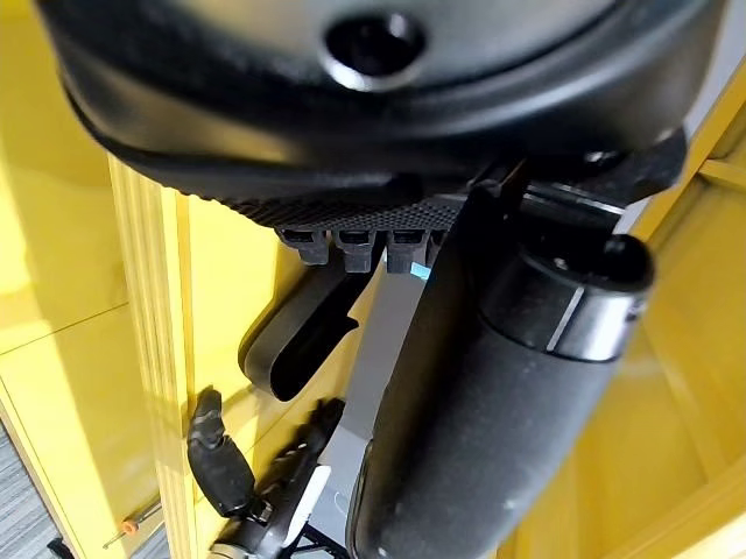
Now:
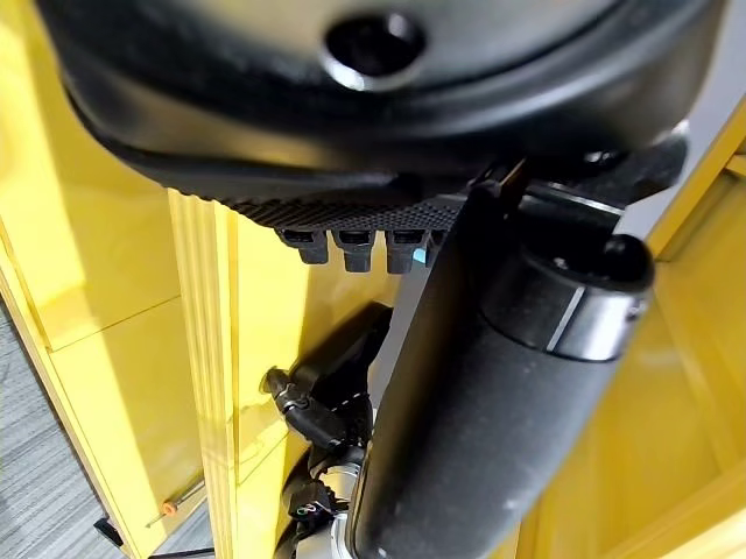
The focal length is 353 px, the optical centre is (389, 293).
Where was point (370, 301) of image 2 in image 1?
hidden
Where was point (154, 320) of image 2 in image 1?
[114, 323]
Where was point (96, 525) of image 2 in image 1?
[49, 546]
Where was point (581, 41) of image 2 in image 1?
on the gripper
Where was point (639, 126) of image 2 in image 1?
on the gripper
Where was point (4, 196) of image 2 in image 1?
out of view
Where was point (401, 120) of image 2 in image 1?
on the gripper
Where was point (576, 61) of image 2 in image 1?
on the gripper
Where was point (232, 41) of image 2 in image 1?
on the gripper
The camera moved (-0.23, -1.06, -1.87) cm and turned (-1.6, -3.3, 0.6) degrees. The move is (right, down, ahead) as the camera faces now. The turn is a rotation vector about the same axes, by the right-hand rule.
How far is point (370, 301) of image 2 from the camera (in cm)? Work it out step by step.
In image 1: hidden, so can't triangulate
Estimated depth ~ 54.0 cm
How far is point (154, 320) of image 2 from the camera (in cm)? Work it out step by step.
In image 1: (114, 323)
Lens distortion: small
Corrected for the turn = (114, 323) rotated by (1.6, 3.3, -0.6) degrees = (146, 315)
Disparity in x = 146 - 154 = -8 px, too small to triangulate
Estimated depth ~ 63.7 cm
